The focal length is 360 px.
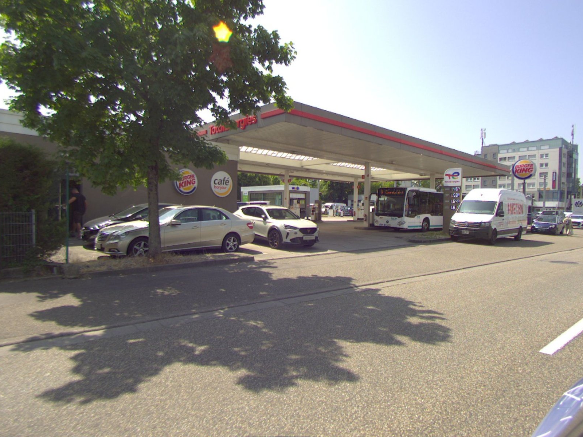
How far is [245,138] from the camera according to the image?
1898 cm

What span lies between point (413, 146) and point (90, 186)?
18.3 metres

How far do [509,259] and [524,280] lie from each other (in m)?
4.49

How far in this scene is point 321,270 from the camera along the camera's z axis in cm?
903

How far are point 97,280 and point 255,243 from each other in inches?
299

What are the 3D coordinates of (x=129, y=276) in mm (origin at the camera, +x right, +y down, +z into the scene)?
(-3280, 1138, 7296)

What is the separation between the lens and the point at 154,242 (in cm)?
861

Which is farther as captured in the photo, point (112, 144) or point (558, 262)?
point (558, 262)

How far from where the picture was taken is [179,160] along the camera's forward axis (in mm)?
9528

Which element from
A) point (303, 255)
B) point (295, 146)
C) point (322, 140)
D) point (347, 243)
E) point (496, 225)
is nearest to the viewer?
point (303, 255)

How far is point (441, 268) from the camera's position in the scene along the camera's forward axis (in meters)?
10.1

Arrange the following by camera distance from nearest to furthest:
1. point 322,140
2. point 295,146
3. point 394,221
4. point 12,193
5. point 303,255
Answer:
point 12,193 → point 303,255 → point 322,140 → point 295,146 → point 394,221

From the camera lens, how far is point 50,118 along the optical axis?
7.33 meters

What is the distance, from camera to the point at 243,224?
1177 centimetres

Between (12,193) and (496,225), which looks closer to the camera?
(12,193)

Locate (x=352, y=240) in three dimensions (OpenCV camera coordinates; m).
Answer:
(2.78, 0.96, 16.53)

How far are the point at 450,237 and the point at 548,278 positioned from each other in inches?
408

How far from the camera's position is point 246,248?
40.8ft

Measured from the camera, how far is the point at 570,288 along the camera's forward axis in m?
7.60

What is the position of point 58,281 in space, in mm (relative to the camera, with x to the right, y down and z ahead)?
(-4312, 1125, 6613)

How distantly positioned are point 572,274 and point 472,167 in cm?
2478

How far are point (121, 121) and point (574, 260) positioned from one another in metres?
14.7

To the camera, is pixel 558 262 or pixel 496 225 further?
pixel 496 225
